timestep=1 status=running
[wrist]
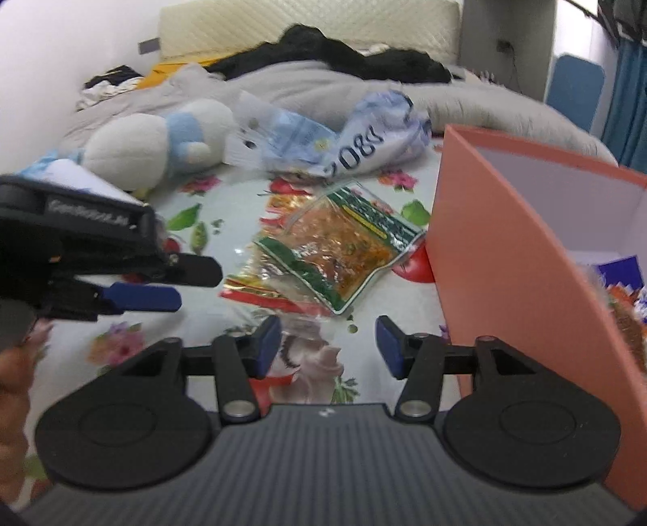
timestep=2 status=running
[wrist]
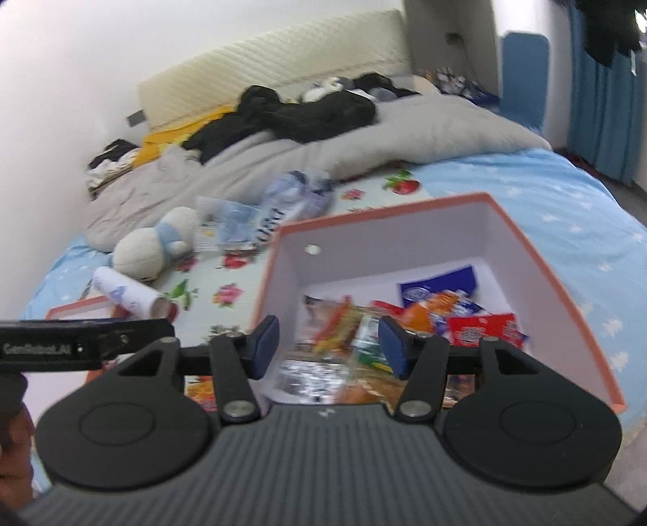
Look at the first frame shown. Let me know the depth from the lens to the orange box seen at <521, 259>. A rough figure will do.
About 11 cm from the camera.
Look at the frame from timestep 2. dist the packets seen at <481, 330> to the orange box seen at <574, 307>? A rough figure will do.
Just about 11 cm.
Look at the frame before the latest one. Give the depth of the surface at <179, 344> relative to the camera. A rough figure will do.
I'd say 8 cm.
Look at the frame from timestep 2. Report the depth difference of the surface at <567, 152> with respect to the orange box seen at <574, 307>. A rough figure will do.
Roughly 149 cm.
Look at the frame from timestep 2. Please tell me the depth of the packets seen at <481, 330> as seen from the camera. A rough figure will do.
It's roughly 29 cm from the lens.
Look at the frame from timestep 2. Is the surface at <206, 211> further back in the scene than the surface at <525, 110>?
No.
